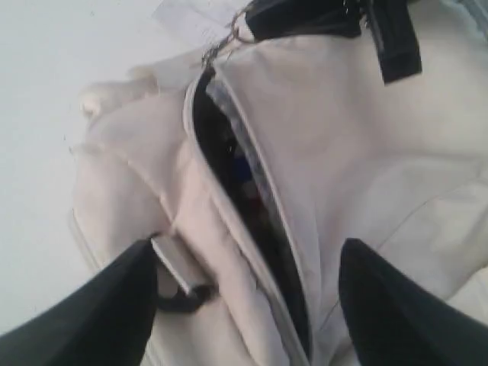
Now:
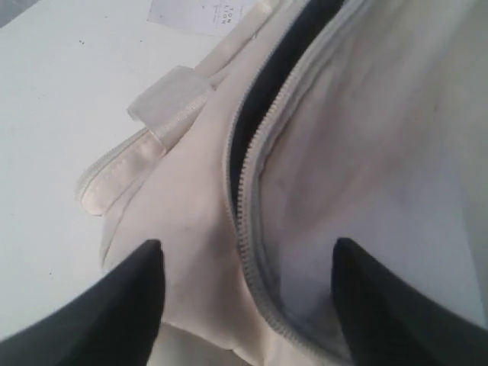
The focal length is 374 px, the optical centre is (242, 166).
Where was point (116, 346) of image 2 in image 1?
on the gripper
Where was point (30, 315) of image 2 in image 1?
out of view
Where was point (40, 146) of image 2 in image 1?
[33, 74]
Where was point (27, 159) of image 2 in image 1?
[18, 80]
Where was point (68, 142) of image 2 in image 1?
[57, 79]
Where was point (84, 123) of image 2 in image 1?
[76, 70]
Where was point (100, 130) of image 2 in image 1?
[87, 80]
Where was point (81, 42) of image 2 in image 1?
[96, 14]
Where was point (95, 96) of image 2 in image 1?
[93, 55]
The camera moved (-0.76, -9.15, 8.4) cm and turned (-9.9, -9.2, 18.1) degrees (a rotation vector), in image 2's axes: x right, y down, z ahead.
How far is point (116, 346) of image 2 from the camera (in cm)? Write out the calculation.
Match in image 1: it moves with the camera, so can't triangulate
Depth by eye ≈ 8.0 cm
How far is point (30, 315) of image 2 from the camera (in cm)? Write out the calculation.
Match in image 1: out of view, so can't triangulate
Depth by eye ≈ 31.5 cm
